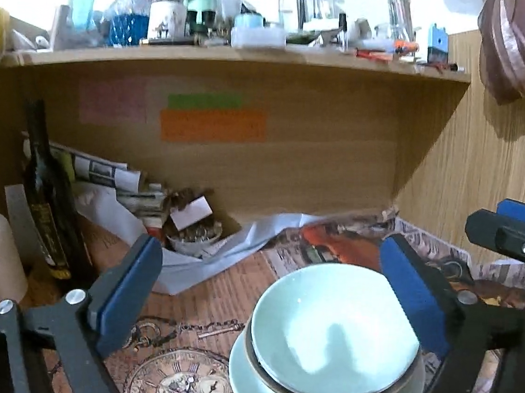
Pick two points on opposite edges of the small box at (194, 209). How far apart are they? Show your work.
Real size ≈ 7.3 cm
Edge pixels: (172, 222), (208, 203)
Size in the image = √((208 − 172)² + (222 − 203)²) = 41 px
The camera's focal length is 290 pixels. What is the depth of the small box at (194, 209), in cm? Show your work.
Distance from the camera = focal length × real size / size in the image = 290 × 7.3 / 41 = 51.6 cm
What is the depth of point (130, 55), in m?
0.29
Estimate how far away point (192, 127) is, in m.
0.54
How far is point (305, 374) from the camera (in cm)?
19.7
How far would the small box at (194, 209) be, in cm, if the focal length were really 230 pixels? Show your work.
Distance from the camera = focal length × real size / size in the image = 230 × 7.3 / 41 = 41.0 cm
